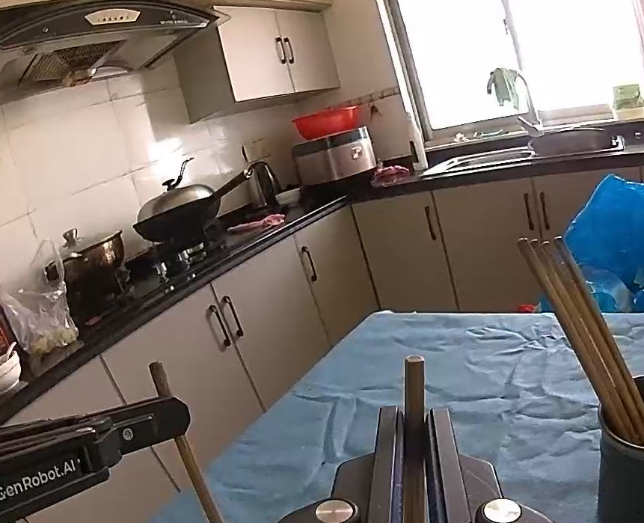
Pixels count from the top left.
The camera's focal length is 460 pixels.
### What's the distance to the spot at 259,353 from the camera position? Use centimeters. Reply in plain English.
The spot at 259,353 sits 140.5 centimeters from the camera.

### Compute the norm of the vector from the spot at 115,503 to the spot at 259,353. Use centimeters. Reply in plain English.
The Euclidean distance from the spot at 115,503 to the spot at 259,353 measures 64.4 centimeters.

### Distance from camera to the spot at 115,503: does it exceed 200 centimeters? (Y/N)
N

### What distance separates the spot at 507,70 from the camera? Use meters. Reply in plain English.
The spot at 507,70 appears at a camera distance of 1.630 meters.

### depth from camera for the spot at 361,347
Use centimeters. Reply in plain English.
Looking through the camera, the spot at 361,347 is about 67.0 centimeters away.

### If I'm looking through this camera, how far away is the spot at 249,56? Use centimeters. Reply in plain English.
The camera sees the spot at 249,56 at a depth of 177.1 centimeters.

